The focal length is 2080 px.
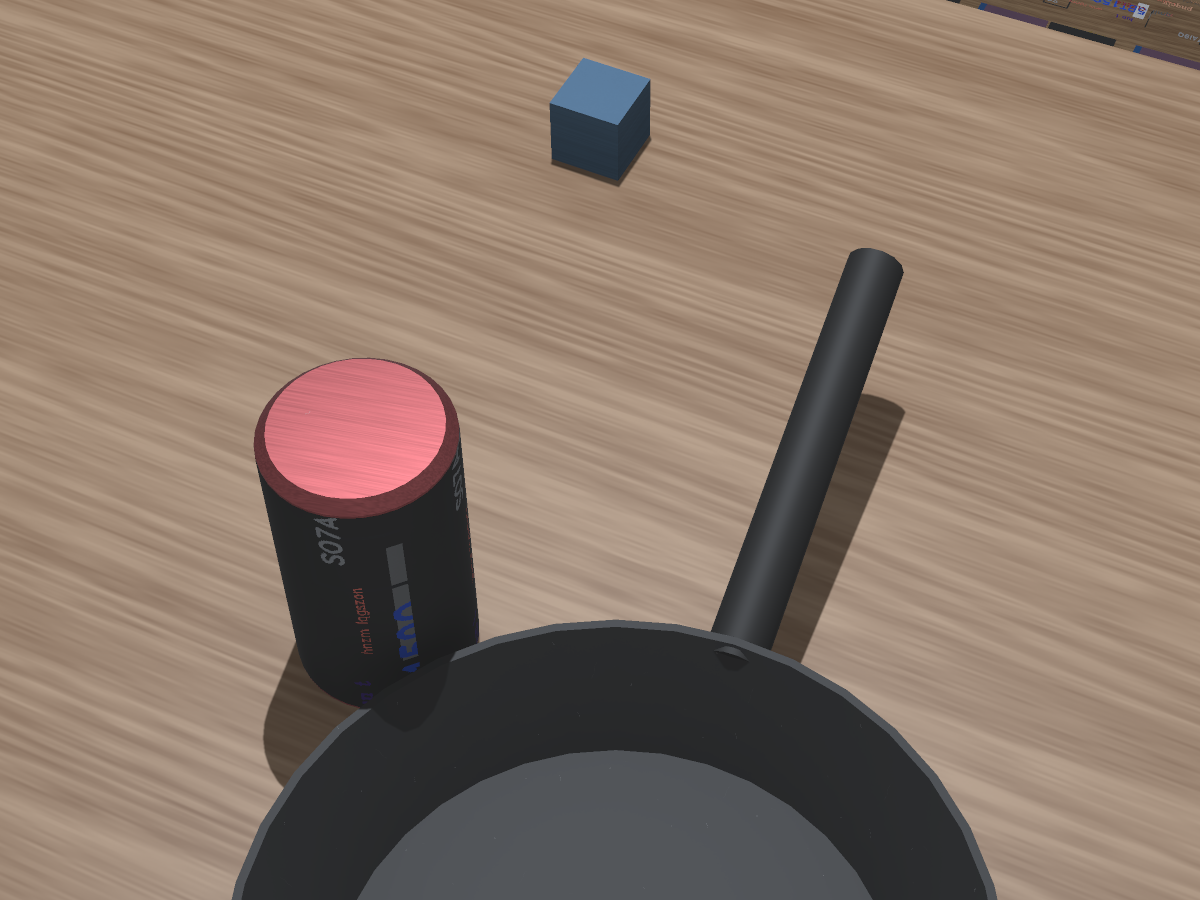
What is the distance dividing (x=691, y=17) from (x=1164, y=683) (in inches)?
15.85

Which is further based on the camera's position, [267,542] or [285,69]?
[285,69]

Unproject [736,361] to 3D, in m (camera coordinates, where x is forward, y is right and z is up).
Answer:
(0.843, 0.055, 0.036)

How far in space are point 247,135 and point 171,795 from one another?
13.17 inches

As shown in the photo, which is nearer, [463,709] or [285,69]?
[463,709]

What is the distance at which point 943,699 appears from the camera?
741 millimetres

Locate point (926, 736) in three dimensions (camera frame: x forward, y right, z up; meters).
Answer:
(0.732, 0.115, -0.101)

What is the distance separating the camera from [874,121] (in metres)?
0.932

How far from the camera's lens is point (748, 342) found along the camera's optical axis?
849mm

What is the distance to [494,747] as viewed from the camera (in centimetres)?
71.6

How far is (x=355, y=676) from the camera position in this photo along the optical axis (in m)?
0.720

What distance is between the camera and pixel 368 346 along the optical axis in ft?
2.789

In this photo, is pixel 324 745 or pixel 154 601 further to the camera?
pixel 154 601

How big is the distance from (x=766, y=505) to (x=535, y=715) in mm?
109

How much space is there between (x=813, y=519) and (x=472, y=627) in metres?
0.127

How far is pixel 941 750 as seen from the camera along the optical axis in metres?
0.728

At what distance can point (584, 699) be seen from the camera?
2.354ft
